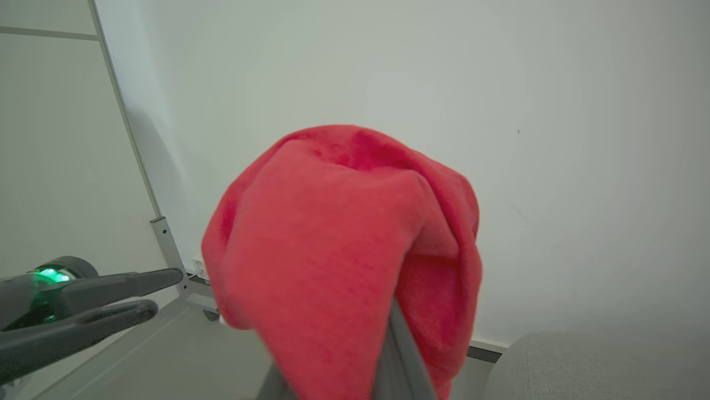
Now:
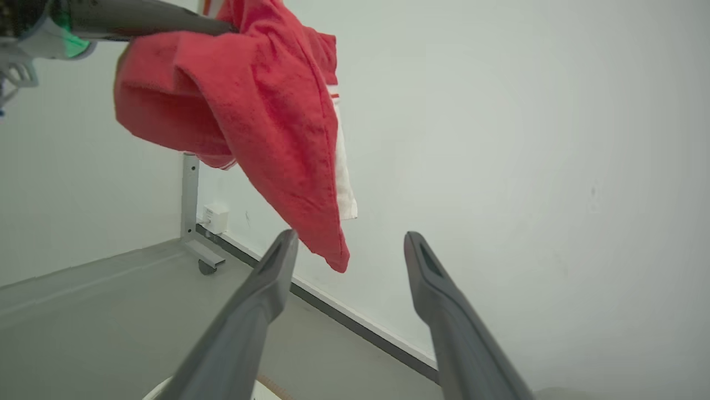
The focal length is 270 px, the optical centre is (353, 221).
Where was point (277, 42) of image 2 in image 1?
moved
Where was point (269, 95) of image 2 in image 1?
moved
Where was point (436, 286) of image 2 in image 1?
on the gripper
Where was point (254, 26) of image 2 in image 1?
moved
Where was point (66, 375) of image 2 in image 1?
out of view
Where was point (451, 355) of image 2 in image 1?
on the gripper
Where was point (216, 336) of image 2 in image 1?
on the gripper
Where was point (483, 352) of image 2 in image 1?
on the gripper
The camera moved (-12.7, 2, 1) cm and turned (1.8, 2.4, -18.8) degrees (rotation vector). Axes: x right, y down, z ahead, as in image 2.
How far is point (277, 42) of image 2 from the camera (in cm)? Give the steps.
In image 1: it moved, so can't triangulate
Estimated depth ~ 13.1 cm
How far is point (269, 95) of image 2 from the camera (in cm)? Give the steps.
In image 1: it moved, so can't triangulate
Estimated depth ~ 13.1 cm
